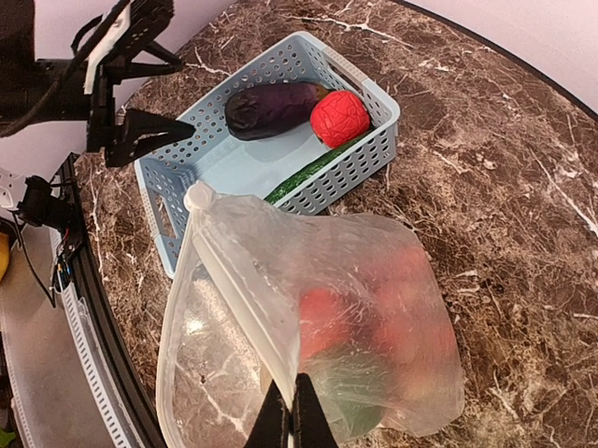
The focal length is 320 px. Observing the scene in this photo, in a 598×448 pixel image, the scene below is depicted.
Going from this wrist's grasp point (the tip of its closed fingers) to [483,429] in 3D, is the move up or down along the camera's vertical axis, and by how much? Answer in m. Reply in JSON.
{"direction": "down", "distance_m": 0.152}

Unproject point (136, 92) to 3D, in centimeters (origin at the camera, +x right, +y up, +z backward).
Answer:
(-35.2, 30.3, -63.5)

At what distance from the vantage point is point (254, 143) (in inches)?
17.30

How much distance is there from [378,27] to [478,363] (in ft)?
1.606

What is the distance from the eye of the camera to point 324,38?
46.8cm

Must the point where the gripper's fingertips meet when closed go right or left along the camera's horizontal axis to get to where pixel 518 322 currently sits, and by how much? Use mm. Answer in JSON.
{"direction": "right", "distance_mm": 227}

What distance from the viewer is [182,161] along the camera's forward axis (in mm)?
454

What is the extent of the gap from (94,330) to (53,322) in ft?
0.529

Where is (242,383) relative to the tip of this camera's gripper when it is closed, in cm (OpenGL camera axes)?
(-5.5, -13.0, -24.1)

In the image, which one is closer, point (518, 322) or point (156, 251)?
point (518, 322)

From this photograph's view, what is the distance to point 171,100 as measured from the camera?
0.564 metres

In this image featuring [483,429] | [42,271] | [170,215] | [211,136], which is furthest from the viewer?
[42,271]

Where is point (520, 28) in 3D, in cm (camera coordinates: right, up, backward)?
(31.7, 27.0, -30.3)

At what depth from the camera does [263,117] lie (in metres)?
0.375

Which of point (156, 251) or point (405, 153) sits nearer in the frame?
point (405, 153)

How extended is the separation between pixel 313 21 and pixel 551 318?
22.50 inches

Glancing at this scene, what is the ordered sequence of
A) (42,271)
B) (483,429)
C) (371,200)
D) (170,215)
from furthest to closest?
1. (42,271)
2. (170,215)
3. (371,200)
4. (483,429)

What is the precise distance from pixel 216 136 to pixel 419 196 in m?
0.294

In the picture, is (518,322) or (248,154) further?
(248,154)

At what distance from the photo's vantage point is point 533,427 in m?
0.211

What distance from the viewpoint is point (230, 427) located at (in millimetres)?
322

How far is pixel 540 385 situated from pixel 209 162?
1.658 feet

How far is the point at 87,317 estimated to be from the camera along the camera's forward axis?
469 millimetres

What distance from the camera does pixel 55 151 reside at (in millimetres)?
653

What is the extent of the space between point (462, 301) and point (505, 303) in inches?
1.86

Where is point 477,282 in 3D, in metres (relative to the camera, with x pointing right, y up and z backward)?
(0.190, -0.058, -0.284)

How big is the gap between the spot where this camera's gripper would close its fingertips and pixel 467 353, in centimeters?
25.6
